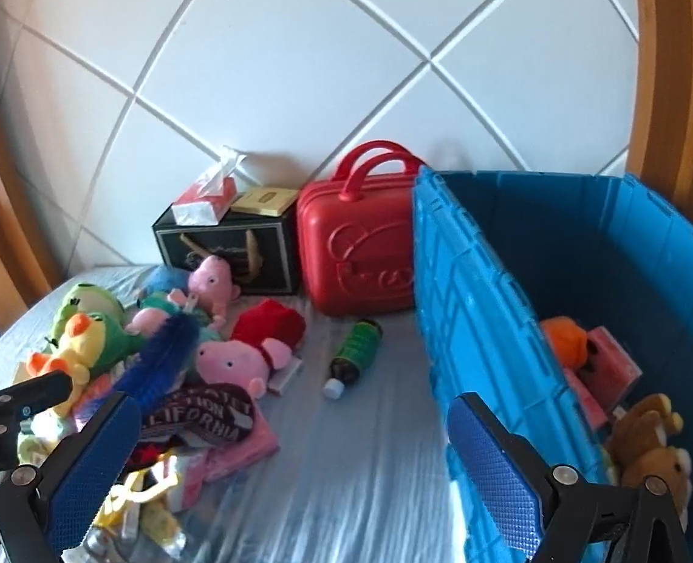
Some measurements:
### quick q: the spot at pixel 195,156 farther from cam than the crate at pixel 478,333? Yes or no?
Yes

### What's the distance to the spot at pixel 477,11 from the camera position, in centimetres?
52.1 cm

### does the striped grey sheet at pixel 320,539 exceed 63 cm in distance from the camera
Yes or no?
No

